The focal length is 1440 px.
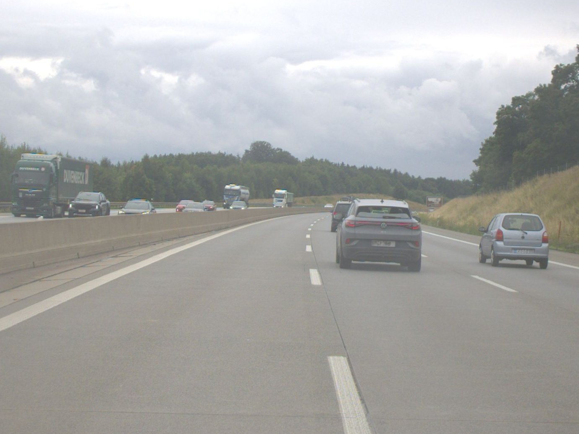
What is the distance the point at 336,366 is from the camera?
1315 cm

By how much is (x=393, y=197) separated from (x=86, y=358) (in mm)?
18054

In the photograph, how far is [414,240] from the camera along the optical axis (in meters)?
30.2

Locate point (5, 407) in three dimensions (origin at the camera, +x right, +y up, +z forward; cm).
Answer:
(-202, -134, 1018)

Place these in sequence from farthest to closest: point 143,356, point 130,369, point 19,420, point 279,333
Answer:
point 279,333
point 143,356
point 130,369
point 19,420

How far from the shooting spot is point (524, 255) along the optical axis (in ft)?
119

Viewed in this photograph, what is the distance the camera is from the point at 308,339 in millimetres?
15555

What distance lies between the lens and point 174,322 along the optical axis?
17.2m

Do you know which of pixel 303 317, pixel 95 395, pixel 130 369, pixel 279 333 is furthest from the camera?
pixel 303 317

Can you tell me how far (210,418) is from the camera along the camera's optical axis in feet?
32.5

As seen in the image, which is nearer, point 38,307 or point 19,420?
point 19,420

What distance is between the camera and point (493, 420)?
1012 cm

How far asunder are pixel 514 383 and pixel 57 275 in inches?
609

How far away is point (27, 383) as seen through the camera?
37.6ft

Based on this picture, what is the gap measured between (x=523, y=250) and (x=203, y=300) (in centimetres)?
1710

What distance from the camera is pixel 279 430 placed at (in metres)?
9.54

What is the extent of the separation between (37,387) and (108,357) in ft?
7.09

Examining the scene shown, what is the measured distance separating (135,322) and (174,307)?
8.04ft

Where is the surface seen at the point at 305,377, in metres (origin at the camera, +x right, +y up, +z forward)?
(0.14, -1.36, 12.30)

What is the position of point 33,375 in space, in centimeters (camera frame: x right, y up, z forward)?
(-213, -131, 1195)

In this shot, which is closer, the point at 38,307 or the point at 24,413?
the point at 24,413

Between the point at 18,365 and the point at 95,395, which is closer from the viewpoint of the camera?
the point at 95,395

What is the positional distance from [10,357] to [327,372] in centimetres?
292
